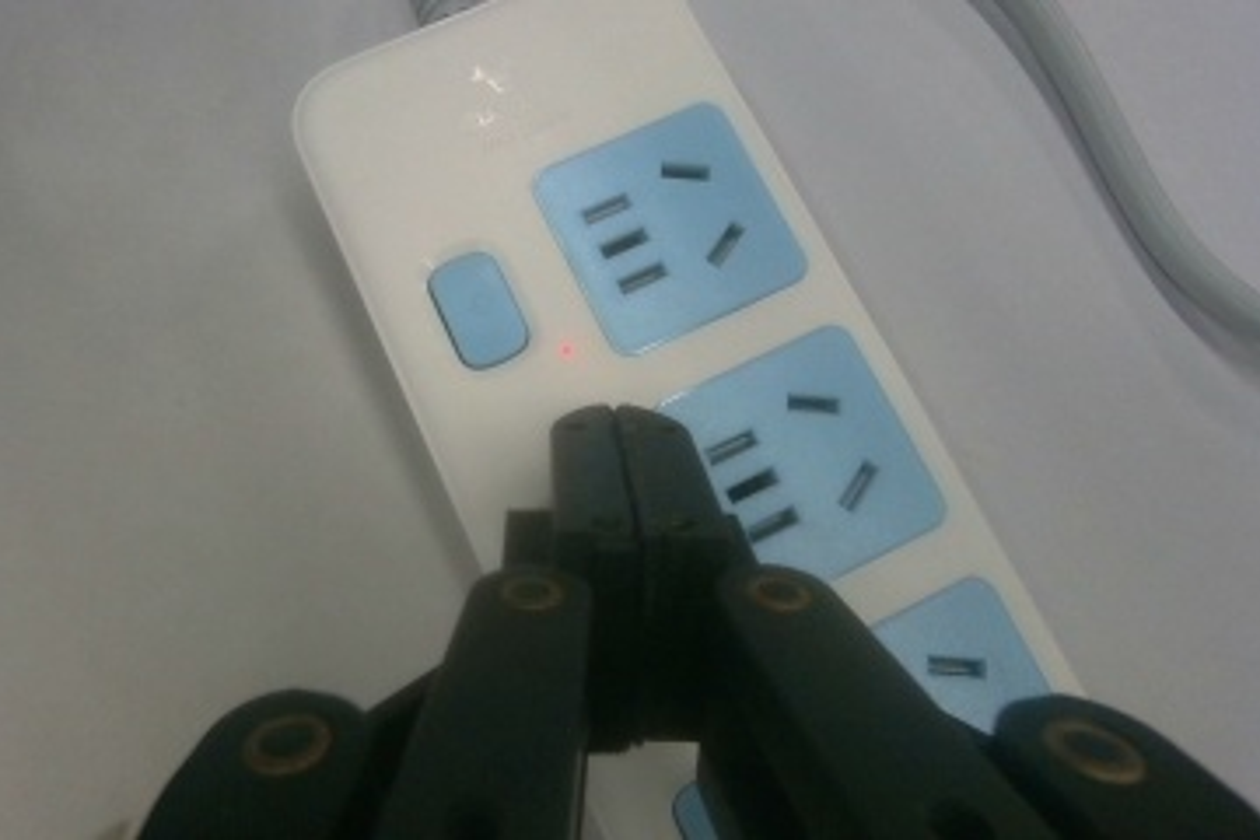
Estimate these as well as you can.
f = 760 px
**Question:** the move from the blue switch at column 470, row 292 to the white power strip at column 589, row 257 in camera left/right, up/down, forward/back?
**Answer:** 0.7 inches to the right, 0.2 inches up, 0.0 inches forward

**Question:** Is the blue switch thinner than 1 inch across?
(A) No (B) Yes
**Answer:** B

